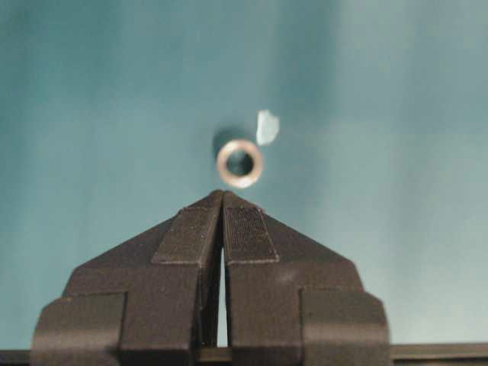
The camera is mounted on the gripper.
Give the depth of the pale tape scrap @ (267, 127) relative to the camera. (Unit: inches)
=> approx. 10.3 in
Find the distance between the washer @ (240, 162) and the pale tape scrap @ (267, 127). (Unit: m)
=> approx. 0.023 m
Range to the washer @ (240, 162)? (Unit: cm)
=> approx. 26.4 cm
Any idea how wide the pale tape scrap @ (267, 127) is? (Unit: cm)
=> approx. 1.3 cm
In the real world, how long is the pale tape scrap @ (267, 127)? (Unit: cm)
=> approx. 1.8 cm
